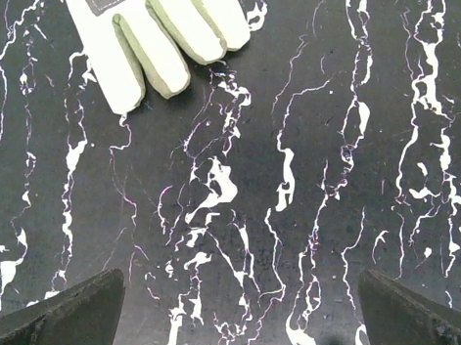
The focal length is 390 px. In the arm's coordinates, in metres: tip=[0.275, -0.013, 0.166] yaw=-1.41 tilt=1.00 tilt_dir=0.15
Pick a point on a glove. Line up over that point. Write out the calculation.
Glove: pixel (133, 31)
Where the gripper would land: (241, 278)
Offset right in the image ≈ -0.089 m
Offset up in the image ≈ 0.204 m
Image right, in the arm's axes = (cos(yaw), sin(yaw)) = (cos(-1.41), sin(-1.41)) = (0.160, -0.987)
Image up, in the arm's axes = (-sin(yaw), cos(yaw)) = (0.987, 0.160)
Move = offset right × image right + offset up × image up = -0.089 × (0.160, -0.987) + 0.204 × (0.987, 0.160) = (0.187, 0.120) m
Target = tip + move = (0.275, -0.013) + (0.187, 0.120) = (0.462, 0.107) m
Length of the move = √(0.187² + 0.120²) = 0.222 m
Lined up already (within 0.02 m)? 0.222 ≥ 0.02, so no
